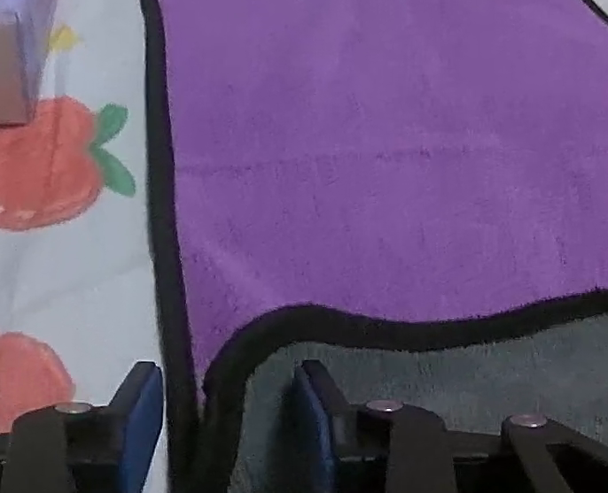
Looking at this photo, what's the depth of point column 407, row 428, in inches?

About 3.8 inches

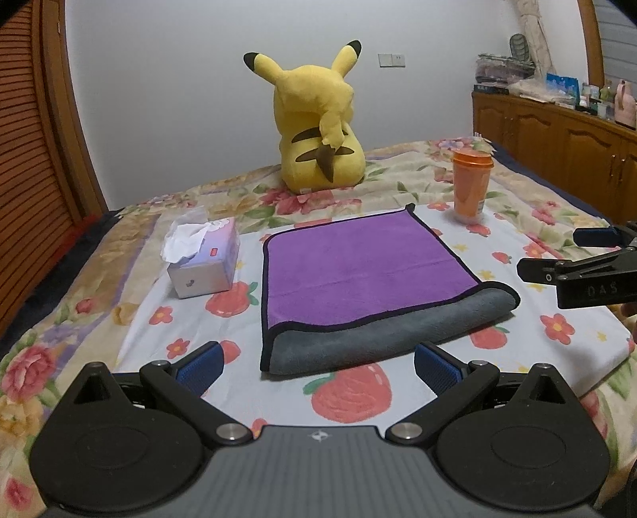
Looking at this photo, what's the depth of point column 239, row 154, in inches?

About 62.6 inches

